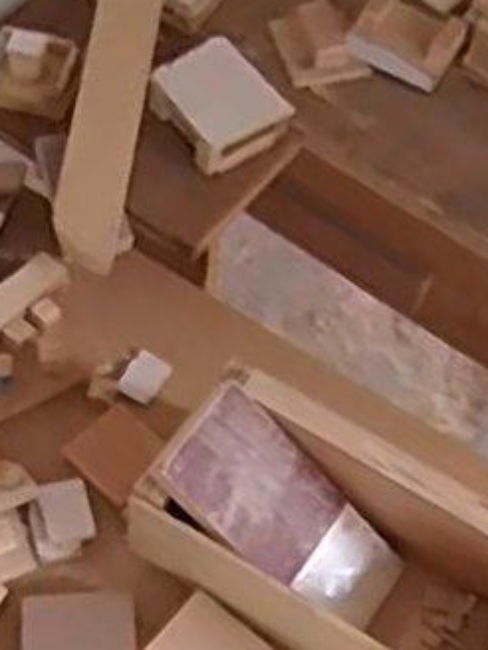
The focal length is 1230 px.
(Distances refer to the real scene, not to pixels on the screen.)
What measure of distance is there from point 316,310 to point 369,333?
0.271 feet

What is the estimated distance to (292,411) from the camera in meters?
0.674

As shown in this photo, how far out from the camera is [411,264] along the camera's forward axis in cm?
95.4

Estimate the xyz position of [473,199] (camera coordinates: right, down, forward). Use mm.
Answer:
(151, -82, 824)

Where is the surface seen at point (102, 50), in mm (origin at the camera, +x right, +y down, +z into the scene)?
(-94, -181, 823)

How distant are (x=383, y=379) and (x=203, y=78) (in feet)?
2.971

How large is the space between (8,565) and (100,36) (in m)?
0.360

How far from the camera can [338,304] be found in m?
1.722

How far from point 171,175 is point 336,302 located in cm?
92.7

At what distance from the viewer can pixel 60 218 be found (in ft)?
2.475

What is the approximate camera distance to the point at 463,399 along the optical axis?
5.354 feet

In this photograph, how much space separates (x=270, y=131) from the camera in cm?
83.6

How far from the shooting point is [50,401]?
74.9cm

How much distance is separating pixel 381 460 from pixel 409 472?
16mm

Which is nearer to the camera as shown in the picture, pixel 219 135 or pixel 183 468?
pixel 183 468

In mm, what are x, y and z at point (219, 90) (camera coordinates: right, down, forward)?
(-17, -155, 829)

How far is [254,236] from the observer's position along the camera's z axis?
1721 millimetres

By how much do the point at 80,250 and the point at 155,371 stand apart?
0.091m

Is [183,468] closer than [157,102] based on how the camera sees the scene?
Yes

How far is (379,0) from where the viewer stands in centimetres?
87.6
